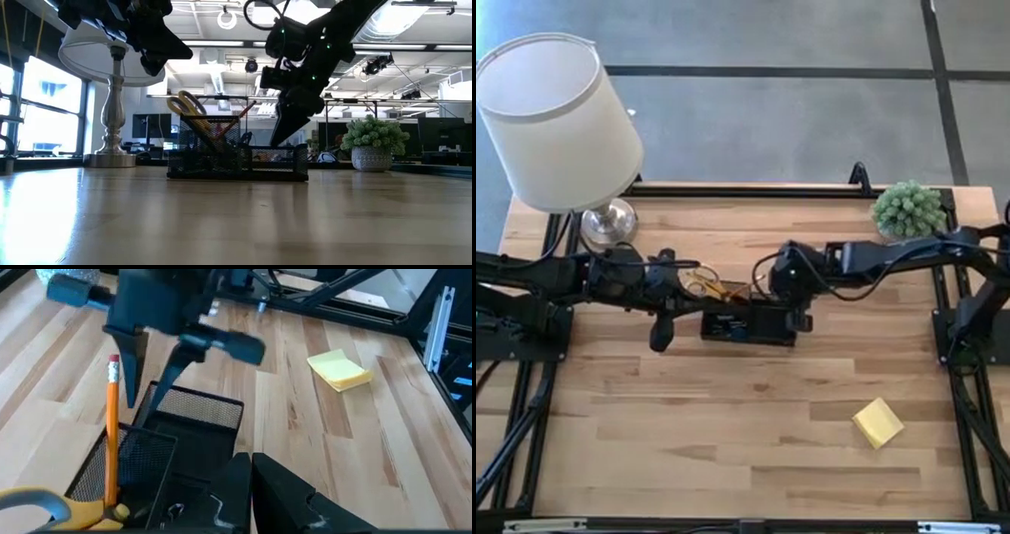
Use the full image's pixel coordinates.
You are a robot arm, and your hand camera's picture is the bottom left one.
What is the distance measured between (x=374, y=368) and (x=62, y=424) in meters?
0.485

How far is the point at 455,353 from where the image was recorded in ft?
2.196

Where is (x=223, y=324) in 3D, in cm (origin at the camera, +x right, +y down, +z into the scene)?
(-2.2, -13.3, 54.5)

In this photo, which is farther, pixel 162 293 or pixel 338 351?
pixel 338 351

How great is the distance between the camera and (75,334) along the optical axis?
44.5 cm

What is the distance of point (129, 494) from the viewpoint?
0.904ft

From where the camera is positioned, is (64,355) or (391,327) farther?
(391,327)

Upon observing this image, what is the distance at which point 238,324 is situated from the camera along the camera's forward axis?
555mm

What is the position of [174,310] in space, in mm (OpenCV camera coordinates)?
(-50, -73, 249)

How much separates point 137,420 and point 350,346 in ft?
1.355

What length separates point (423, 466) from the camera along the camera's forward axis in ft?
1.311

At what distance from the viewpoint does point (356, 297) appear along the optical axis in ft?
2.353

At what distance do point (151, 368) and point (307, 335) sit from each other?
0.299 metres

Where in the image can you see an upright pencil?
(112, 421)

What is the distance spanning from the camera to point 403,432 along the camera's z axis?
43.7 centimetres

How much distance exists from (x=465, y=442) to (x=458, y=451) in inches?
1.15

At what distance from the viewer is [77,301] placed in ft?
0.916

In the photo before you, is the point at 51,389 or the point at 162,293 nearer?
the point at 162,293
